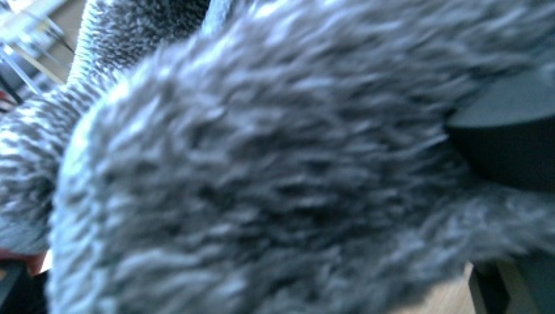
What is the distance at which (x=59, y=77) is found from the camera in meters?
1.26

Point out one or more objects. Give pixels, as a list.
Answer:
- cloth (262,170)

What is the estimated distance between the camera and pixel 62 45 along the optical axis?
1.23 meters

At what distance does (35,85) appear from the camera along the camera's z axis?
1.44 m

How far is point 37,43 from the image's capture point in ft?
3.87
